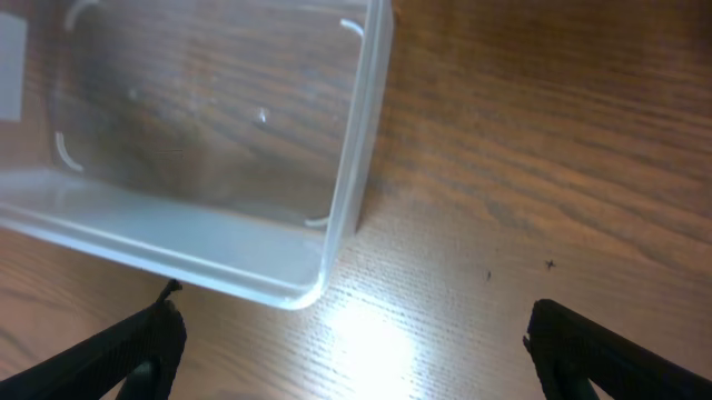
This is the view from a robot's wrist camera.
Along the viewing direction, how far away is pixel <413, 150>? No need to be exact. 10 inches
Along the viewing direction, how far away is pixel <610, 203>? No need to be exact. 9 inches
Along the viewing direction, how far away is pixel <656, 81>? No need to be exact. 8 inches
